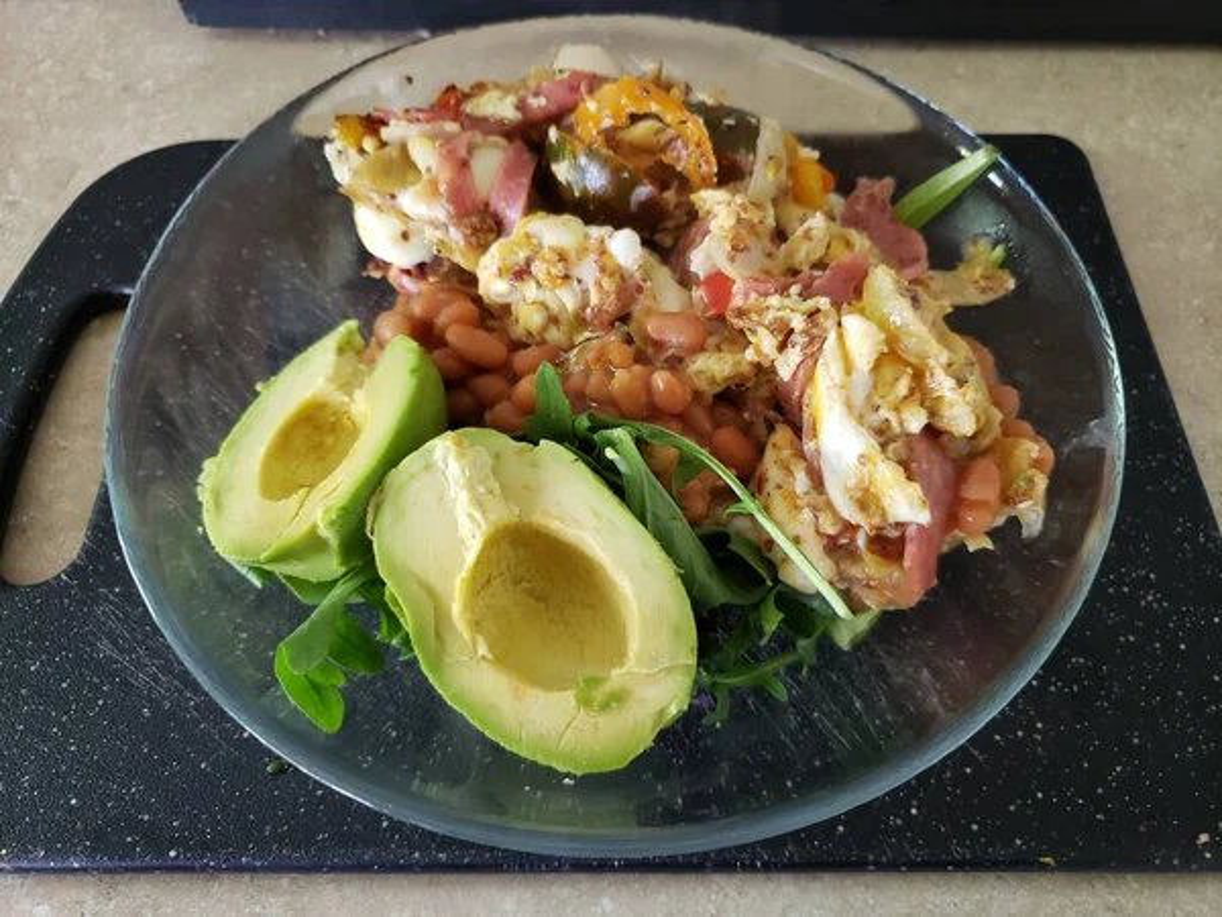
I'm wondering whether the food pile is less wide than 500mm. Yes
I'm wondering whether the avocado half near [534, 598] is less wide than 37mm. No
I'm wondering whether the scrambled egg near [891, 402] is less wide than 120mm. Yes
